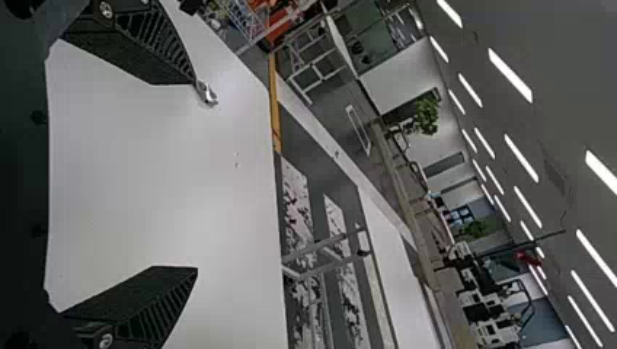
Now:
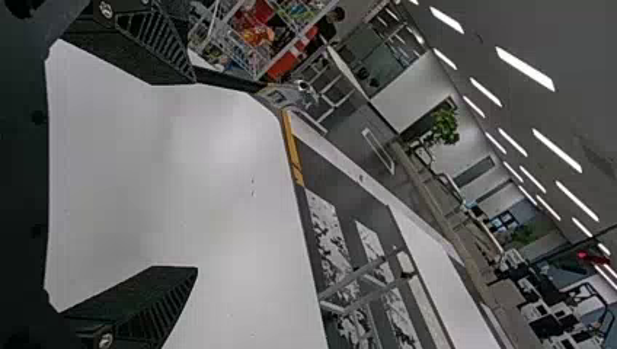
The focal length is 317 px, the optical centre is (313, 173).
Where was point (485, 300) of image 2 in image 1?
[429, 283]
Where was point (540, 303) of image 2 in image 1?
[476, 291]
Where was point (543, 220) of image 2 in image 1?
[496, 219]
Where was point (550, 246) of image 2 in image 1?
[496, 243]
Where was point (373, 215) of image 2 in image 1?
[341, 192]
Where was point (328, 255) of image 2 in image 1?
[293, 223]
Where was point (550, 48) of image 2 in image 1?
[537, 61]
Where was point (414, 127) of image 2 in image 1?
[396, 111]
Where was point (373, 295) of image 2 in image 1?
[328, 266]
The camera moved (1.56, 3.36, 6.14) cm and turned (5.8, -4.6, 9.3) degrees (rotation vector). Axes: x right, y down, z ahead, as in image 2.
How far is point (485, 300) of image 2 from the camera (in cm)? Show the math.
Match in image 1: (429, 283)
Lens distortion: small
Corrected for the turn = (429, 283) rotated by (-5.8, 4.6, -9.3) degrees = (485, 301)
Shift in y = 301 - 300 = 1 px, too small to triangulate
Estimated depth: about 550.7 cm
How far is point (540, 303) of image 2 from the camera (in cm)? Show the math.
Match in image 1: (476, 291)
Lens distortion: small
Corrected for the turn = (476, 291) rotated by (-5.8, 4.6, -9.3) degrees = (539, 303)
Shift in x = 539 - 540 = -1 px, too small to triangulate
Estimated depth: about 708.4 cm
